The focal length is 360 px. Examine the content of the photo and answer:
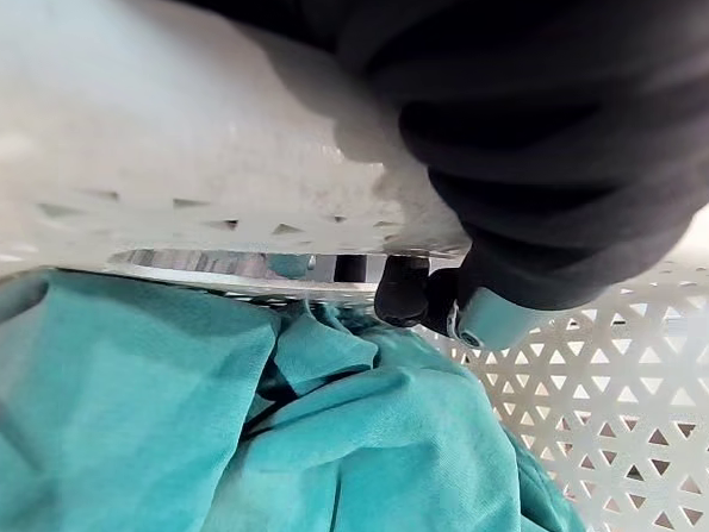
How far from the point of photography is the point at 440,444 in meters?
0.122

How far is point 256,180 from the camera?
6.5 cm

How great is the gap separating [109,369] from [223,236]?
0.056 meters

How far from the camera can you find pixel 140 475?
0.340ft

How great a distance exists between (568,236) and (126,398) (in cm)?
11.8

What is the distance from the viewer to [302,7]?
4.6 centimetres

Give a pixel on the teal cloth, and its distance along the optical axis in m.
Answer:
[161, 427], 0.105 m

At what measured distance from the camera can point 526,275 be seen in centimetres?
7.5

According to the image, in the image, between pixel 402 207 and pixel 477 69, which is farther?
pixel 402 207

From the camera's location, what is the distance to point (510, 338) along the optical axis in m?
0.104

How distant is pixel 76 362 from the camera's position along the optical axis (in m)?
0.103

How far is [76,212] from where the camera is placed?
7.2 centimetres

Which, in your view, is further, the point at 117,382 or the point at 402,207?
the point at 117,382

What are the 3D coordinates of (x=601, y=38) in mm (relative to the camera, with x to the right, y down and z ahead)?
(27, -25, 39)

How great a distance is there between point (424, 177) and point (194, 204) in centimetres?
4.5

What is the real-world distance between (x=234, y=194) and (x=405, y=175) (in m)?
0.033

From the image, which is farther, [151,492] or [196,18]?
[151,492]

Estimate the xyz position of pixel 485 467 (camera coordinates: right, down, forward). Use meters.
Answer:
(0.047, 0.072, 0.126)
